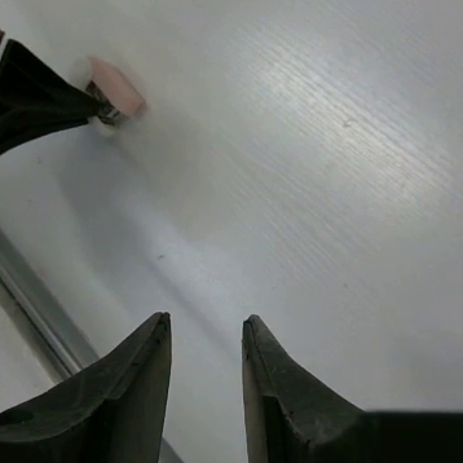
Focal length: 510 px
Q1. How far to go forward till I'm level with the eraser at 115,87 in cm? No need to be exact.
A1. The eraser at 115,87: 29 cm.

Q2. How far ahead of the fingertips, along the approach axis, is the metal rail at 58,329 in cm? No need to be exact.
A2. 17 cm along the approach axis.

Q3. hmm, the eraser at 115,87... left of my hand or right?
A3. For the eraser at 115,87, it's left.

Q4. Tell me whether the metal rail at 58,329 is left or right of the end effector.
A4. Should be left.

